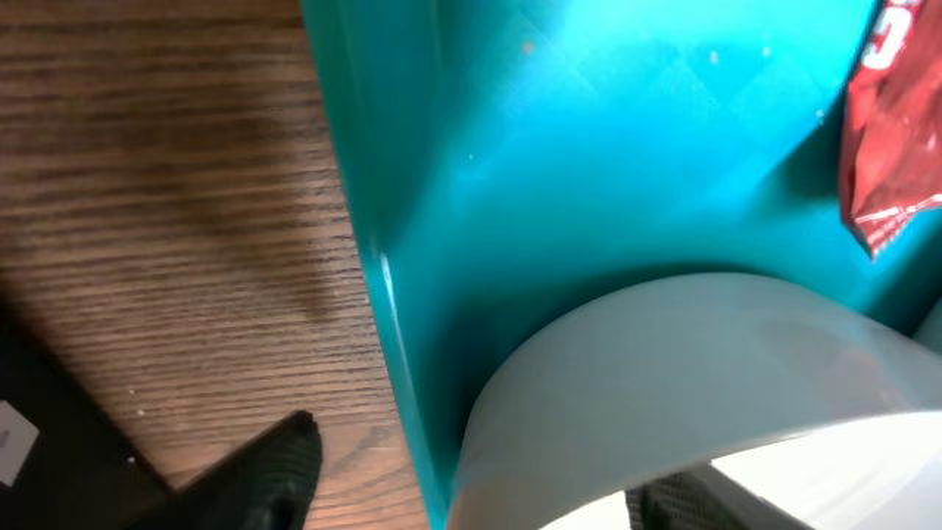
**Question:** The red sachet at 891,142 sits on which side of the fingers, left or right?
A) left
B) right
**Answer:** B) right

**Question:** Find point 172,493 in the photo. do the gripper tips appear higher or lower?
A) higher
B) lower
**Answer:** A) higher

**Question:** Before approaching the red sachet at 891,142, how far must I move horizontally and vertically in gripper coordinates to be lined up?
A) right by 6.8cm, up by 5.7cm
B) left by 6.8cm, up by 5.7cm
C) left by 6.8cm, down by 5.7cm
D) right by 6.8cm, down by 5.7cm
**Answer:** A) right by 6.8cm, up by 5.7cm

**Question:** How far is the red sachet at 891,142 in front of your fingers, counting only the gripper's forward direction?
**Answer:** 0.7cm

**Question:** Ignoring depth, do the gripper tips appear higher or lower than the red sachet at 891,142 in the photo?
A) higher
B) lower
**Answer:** B) lower

